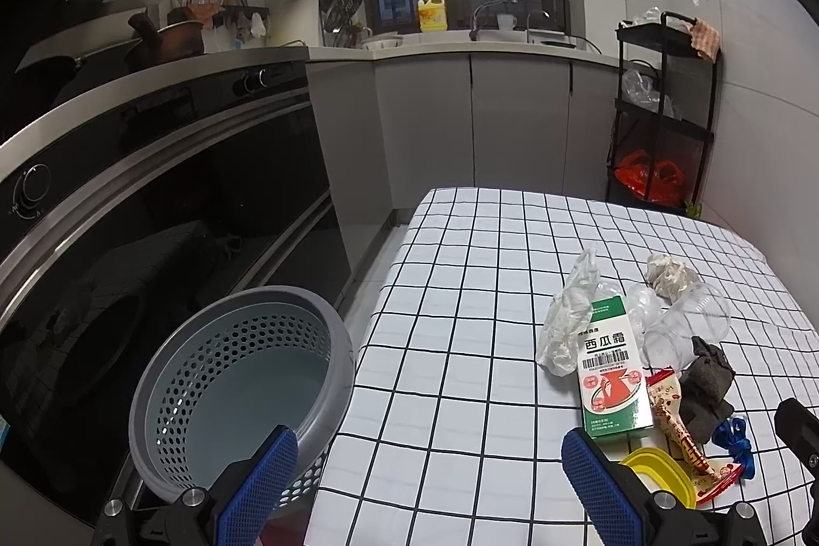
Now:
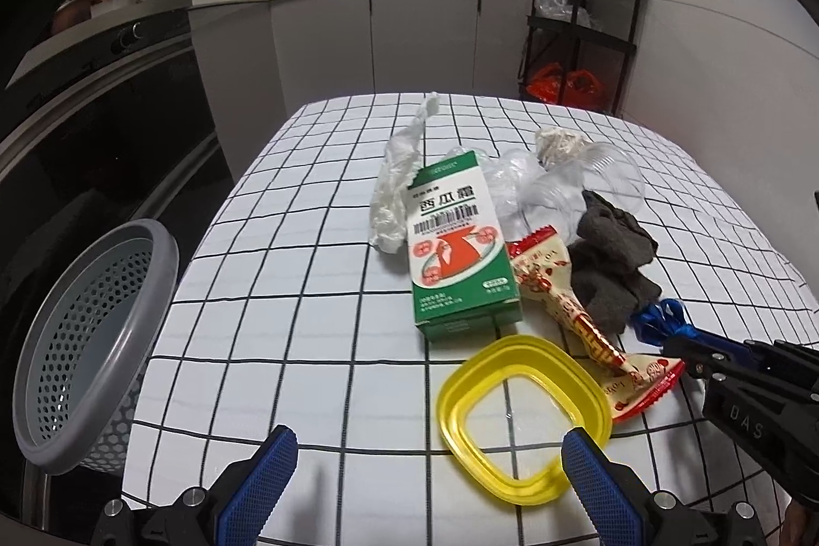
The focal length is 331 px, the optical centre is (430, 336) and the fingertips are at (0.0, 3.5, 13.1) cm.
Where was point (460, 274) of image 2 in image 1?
[618, 406]
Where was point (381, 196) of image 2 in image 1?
[562, 336]
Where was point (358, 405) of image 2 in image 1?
[541, 490]
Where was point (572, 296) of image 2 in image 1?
[680, 421]
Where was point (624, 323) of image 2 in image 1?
[708, 437]
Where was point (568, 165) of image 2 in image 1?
[680, 307]
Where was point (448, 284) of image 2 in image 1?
[610, 412]
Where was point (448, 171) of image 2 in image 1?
[604, 315]
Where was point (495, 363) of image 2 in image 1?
[630, 464]
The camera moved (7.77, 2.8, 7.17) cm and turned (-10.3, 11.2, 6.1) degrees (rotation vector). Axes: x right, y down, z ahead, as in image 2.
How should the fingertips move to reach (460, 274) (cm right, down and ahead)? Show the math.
In image 1: (618, 406)
Lens distortion: too large to triangulate
Estimated depth ≈ 15.6 cm
Right of the camera = (x − centre x) × depth / focal length = (460 − 430) × 15.6 / 331 = 1.4 cm
Down from the camera = (y − centre y) × depth / focal length = (274 − 336) × 15.6 / 331 = -2.9 cm
From the fingertips = (right, down, depth) − fingertips = (1.4, -2.9, 15.6) − (0.0, 3.5, 13.1) = (1.4, -6.4, 2.5) cm
Between the fingers? no
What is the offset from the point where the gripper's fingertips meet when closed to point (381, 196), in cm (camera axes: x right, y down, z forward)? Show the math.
In image 1: (562, 336)
Lens distortion: too large to triangulate
Estimated depth ≈ 17.4 cm
Right of the camera ≈ -2.8 cm
Down from the camera ≈ -8.0 cm
From the fingertips = (right, down, depth) − fingertips = (-2.8, -8.0, 17.4) − (0.0, 3.5, 13.1) = (-2.8, -11.5, 4.3) cm
Between the fingers? no
